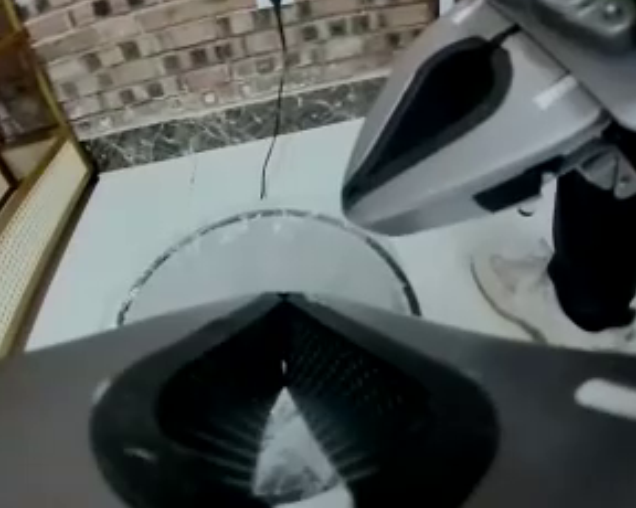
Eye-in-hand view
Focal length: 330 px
camera depth of pixel 504,87	101 mm
sensor-to-pixel 480,312 distance	500 mm
est. distance pixel 244,115 to pixel 188,164	198 mm
camera depth of pixel 45,244	573 mm
pixel 179,157 depth from viewpoint	838 mm
